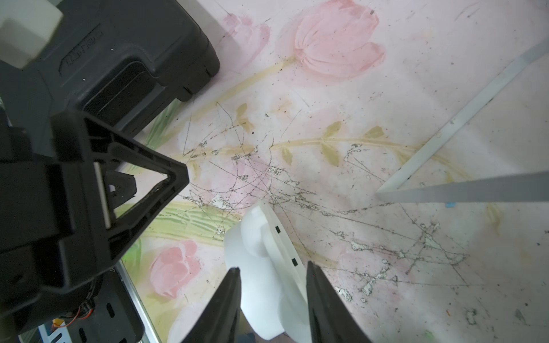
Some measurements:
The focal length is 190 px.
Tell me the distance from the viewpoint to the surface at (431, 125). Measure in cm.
20.5
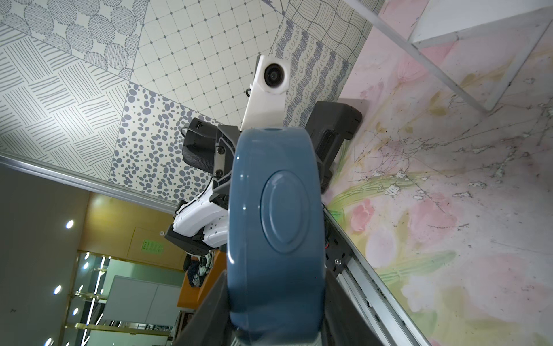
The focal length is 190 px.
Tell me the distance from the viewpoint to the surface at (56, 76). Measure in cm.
52.1
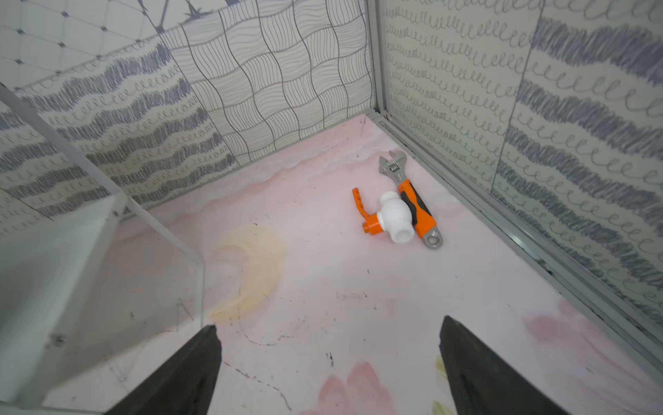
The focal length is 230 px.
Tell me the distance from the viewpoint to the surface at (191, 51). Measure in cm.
42.7
